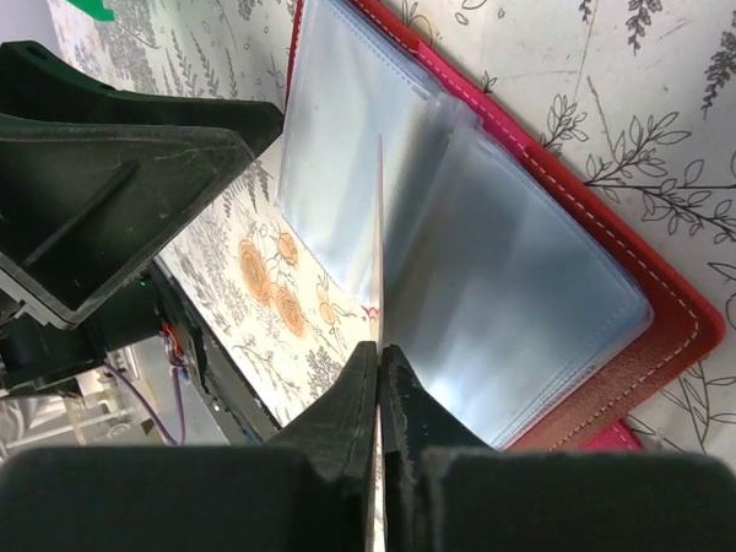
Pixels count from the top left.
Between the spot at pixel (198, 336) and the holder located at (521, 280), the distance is 0.380 meters.
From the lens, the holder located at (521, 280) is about 0.136 meters away.
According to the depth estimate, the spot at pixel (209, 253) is 0.372 meters from the camera.
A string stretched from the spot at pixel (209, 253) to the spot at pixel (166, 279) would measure 0.160 meters.
